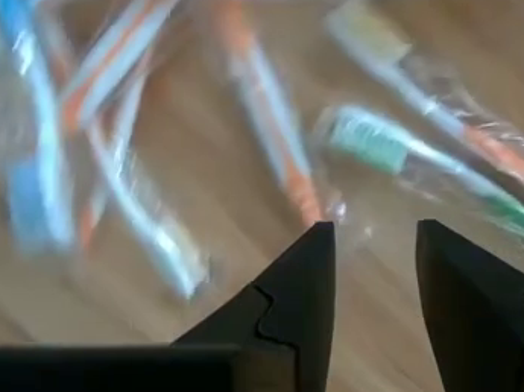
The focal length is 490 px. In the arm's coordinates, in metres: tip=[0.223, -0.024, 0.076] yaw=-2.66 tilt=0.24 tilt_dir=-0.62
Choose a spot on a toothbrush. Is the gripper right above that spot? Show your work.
Toothbrush: pixel (362, 132)
Where the gripper would land: (386, 168)
Error right in the image ≈ -0.009 m
Error up in the image ≈ 0.014 m
Image right, in the arm's axes = (cos(yaw), sin(yaw)) = (cos(-2.66), sin(-2.66)) = (-0.886, -0.463)
Image up, in the arm's axes = (-sin(yaw), cos(yaw)) = (0.463, -0.886)
Move = error right · image right + error up · image up = -0.009 · (-0.886, -0.463) + 0.014 · (0.463, -0.886) = (0.014, -0.008) m
New position = tip + move = (0.223, -0.024) + (0.014, -0.008) = (0.237, -0.032) m
Distance to move = √(0.014² + (-0.008)²) = 0.016 m
Lined up (within 0.02 m)? 0.016 < 0.02, so yes
